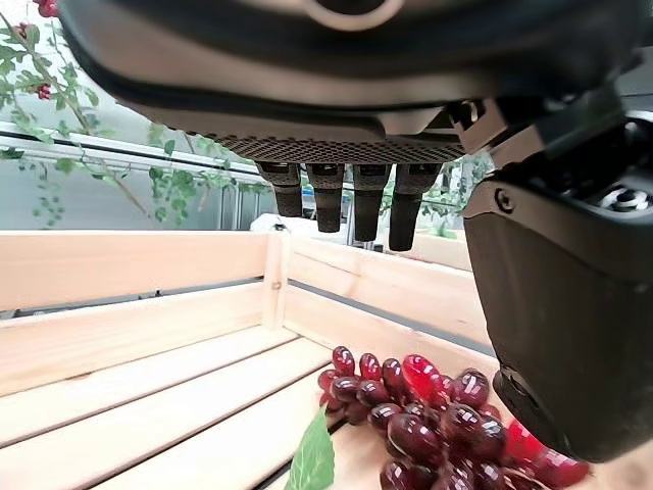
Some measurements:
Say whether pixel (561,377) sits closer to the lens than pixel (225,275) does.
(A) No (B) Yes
B
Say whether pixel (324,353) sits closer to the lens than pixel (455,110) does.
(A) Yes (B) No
B
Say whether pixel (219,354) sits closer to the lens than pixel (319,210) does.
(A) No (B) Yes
A
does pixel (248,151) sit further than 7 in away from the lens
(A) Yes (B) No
B
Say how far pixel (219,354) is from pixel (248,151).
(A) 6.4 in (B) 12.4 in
B
